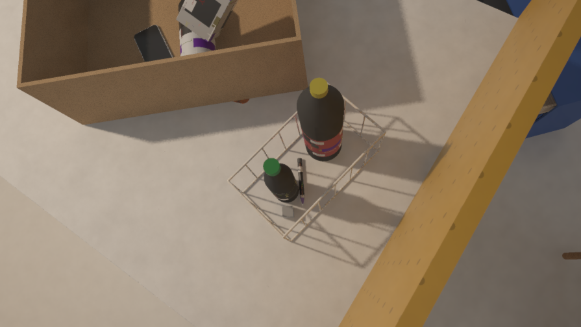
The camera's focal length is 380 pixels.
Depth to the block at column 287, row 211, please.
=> 86.7 cm
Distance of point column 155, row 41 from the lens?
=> 103.7 cm
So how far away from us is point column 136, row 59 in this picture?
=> 103.8 cm
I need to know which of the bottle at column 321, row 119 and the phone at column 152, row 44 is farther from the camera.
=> The phone
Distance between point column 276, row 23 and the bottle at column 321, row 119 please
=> 46.2 cm
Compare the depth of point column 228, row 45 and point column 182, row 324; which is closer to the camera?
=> Point column 228, row 45
